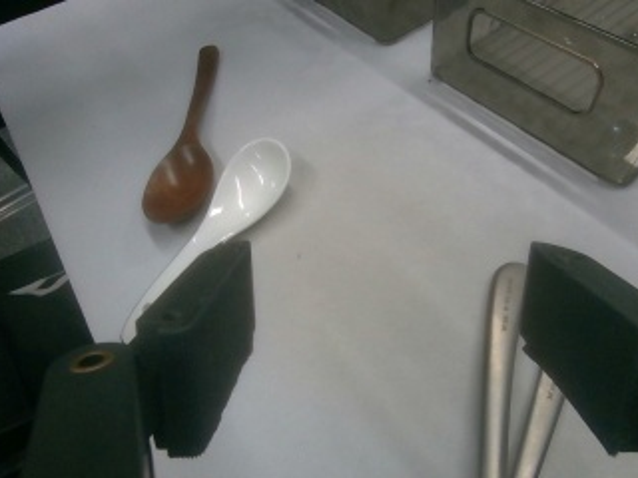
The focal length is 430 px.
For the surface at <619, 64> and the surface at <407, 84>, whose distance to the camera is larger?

The surface at <407, 84> is more distant.

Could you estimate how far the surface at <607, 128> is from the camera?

Around 208mm.

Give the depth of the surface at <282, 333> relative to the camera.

Roughly 212mm from the viewpoint.

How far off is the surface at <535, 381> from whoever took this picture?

181mm from the camera.

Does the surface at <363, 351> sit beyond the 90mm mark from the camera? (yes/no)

Yes.

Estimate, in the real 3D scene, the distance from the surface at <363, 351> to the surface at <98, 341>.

Somewhere around 135mm.

